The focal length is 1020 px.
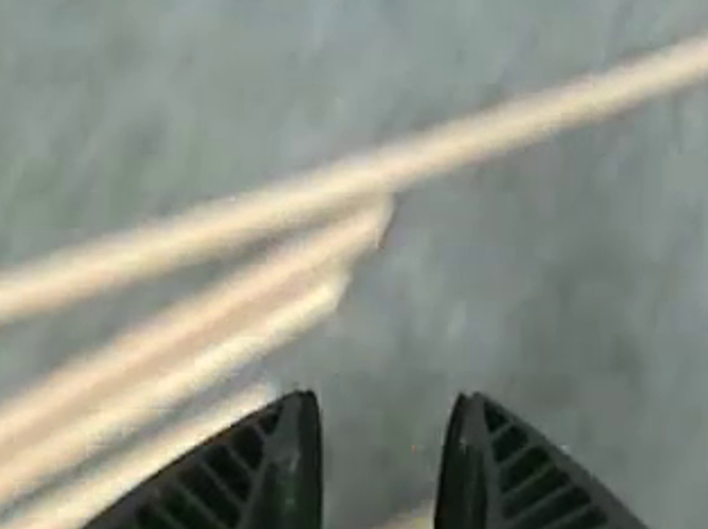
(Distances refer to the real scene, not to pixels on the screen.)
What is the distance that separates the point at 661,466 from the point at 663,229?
57mm

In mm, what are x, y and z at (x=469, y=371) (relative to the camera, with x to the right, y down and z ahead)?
(24, 23, 216)

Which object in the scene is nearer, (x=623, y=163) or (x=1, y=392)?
(x=1, y=392)

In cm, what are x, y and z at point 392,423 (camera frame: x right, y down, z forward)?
(0.8, 3.2, 20.6)

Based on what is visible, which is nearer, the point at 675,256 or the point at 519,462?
the point at 519,462

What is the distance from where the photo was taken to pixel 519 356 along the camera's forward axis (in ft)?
0.726

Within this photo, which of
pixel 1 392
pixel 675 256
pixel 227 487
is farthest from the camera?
pixel 675 256

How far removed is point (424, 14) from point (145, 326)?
0.329ft

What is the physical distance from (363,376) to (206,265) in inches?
1.51

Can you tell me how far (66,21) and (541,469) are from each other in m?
0.141

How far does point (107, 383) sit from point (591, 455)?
104mm

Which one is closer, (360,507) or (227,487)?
(227,487)

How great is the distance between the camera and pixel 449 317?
0.218 m

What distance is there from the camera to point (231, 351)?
0.655ft

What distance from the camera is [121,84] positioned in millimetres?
208

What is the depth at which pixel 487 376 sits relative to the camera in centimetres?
21.7

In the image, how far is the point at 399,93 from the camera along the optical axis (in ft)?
0.757

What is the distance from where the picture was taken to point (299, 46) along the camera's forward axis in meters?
0.225

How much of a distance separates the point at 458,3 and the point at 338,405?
10.3cm

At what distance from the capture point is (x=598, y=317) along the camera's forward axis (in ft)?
0.763

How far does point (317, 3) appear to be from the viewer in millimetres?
229

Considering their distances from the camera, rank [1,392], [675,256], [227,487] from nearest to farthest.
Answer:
[227,487] < [1,392] < [675,256]

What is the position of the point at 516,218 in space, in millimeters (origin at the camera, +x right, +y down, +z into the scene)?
(37, -10, 231)
